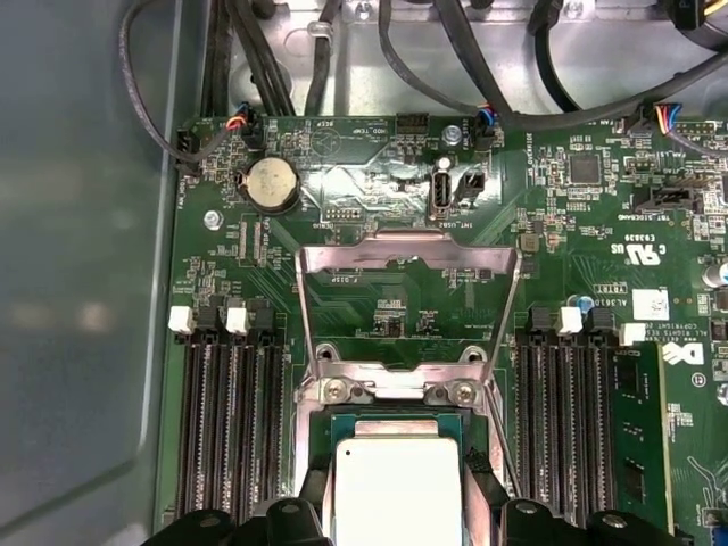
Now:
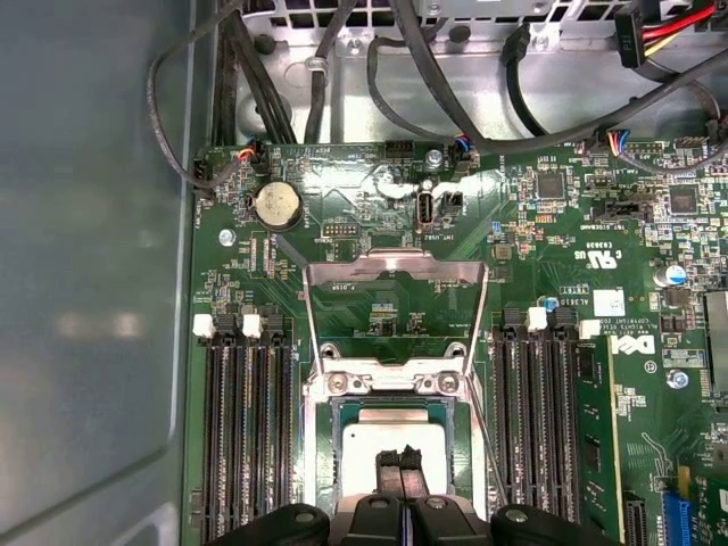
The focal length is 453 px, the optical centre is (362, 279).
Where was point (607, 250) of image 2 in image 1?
[650, 244]
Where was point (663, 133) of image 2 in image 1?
[712, 113]
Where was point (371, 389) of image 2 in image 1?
[374, 398]
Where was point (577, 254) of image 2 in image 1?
[614, 247]
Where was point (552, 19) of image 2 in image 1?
out of view
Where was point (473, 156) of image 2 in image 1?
[497, 133]
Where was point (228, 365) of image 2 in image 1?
[209, 366]
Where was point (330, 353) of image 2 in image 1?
[327, 354]
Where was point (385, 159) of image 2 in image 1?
[395, 135]
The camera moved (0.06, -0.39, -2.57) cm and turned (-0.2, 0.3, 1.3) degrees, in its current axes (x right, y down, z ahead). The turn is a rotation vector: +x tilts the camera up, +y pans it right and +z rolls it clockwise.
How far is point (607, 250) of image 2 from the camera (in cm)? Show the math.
Same point in image 1: (650, 244)
Lens distortion: small
Corrected for the turn = (650, 244) rotated by (0.2, -0.3, -1.3) degrees = (646, 236)
Shift in x = 646 - 607 = 39 px
Pixels from centre = 646 - 362 = 284 px
Depth = (focal length * move right - pixels from centre * move ahead) / shift = (453 * 0.06 - 284 * (-2.57)) / 39 = (27.18 - (-729.88)) / 39 = 757.06 / 39 = 19.4 cm
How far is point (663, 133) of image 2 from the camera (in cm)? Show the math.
Same point in image 1: (712, 113)
Lens distortion: small
Corrected for the turn = (712, 113) rotated by (0.2, -0.3, -1.3) degrees = (705, 104)
Shift in x = 705 - 663 = 42 px
Pixels from centre = 705 - 362 = 343 px
Depth = (focal length * move right - pixels from centre * move ahead) / shift = (453 * 0.06 - 343 * (-2.57)) / 42 = (27.18 - (-881.51)) / 42 = 908.69 / 42 = 21.6 cm
